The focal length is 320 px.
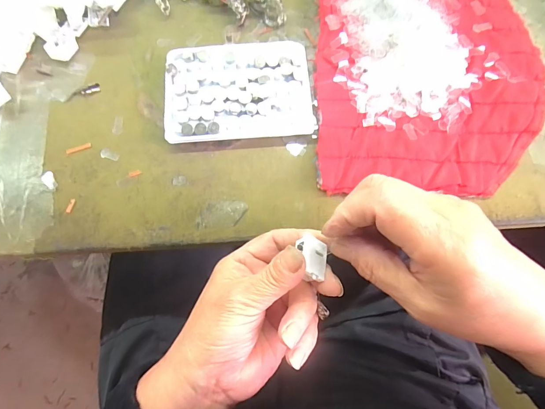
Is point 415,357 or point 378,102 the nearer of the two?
point 378,102

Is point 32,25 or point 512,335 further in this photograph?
point 32,25

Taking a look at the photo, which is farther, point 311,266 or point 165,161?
point 165,161

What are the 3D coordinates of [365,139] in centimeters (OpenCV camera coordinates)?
(8.1, -5.7, 28.1)

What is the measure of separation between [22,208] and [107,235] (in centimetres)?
7.9

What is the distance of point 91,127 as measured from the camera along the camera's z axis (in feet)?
0.940

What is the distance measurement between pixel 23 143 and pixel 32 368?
955 millimetres

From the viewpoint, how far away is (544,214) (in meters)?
0.270

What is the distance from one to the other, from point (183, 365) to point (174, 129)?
18.6 centimetres

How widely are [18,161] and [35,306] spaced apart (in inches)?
36.01

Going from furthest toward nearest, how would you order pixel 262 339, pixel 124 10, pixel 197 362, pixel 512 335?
pixel 124 10 → pixel 262 339 → pixel 197 362 → pixel 512 335

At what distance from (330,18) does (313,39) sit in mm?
24

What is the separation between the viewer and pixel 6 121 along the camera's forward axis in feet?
0.947

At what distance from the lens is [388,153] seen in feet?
0.909

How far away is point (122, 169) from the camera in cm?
27.8

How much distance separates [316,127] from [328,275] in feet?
0.464

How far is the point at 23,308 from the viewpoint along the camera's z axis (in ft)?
3.194

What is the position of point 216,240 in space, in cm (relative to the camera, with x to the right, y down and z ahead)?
(-4.7, 3.0, 26.2)

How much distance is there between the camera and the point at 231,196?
27.2 cm

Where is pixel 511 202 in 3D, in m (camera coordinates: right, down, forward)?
(0.202, -0.002, 0.272)

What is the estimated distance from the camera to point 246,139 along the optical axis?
0.285 m

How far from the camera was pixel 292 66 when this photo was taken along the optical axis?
0.966 ft

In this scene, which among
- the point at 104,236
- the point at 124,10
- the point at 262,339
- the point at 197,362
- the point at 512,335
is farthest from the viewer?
the point at 124,10
